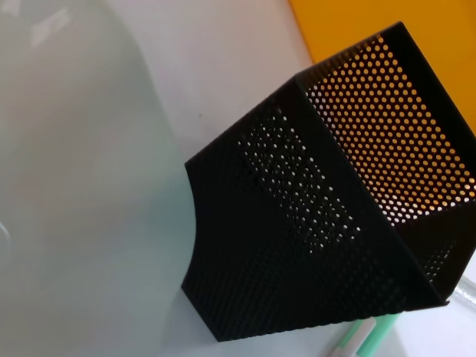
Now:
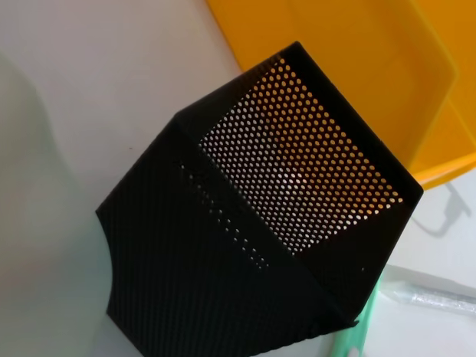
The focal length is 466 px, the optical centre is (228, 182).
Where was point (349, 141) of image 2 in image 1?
[438, 129]
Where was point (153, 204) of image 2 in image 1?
[247, 163]
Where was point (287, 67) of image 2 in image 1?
[385, 47]
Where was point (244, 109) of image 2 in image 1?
[329, 86]
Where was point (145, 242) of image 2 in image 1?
[228, 201]
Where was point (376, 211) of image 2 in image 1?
[453, 204]
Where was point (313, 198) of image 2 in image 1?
[386, 184]
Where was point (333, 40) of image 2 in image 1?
[415, 31]
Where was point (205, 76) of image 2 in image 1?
[274, 55]
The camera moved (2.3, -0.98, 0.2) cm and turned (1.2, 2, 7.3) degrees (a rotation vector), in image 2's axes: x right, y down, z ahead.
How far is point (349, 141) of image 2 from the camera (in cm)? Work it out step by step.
Same point in image 1: (438, 129)
Lens distortion: small
Corrected for the turn = (438, 129) rotated by (-1.2, -2, -7.3) degrees = (411, 115)
Disparity in x = 411 - 349 = 62 px
Pixels from centre = 411 - 228 = 183 px
Depth = (focal length * move right - pixels from centre * move ahead) / disparity = (466 * 2.3 - 183 * 0.2) / 62 = (1071.8 - 36.6) / 62 = 1035.2 / 62 = 16.7 cm
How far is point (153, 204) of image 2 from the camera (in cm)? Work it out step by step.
Same point in image 1: (247, 163)
Lens distortion: small
Corrected for the turn = (247, 163) rotated by (-1.2, -2, -7.3) degrees = (229, 172)
Disparity in x = 229 - 153 = 76 px
Pixels from centre = 229 - 228 = 1 px
Depth = (focal length * move right - pixels from centre * move ahead) / disparity = (466 * 2.3 - 1 * 0.2) / 76 = (1071.8 - 0.2) / 76 = 1071.6 / 76 = 14.1 cm
